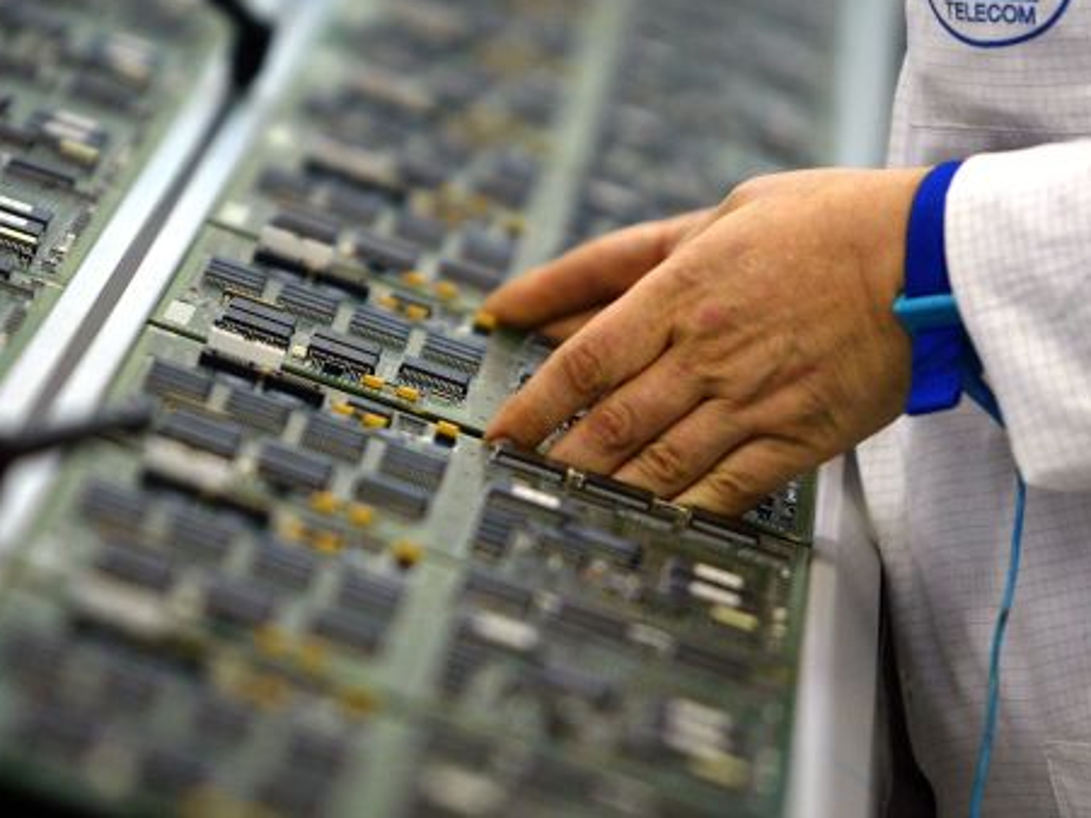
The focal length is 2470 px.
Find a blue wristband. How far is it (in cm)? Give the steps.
Pixel: (932, 303)
Endpoints: (927, 173), (937, 410)
Span in pixels = sqrt((937 - 927)**2 + (410 - 173)**2) = 237 px
Real span ~ 6.5 cm
Distance = focal length * real span / span in pixels = 2470 * 6.5 / 237 = 67.7 cm
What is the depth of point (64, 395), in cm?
66.5
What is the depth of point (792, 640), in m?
0.67
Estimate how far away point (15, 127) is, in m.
0.76
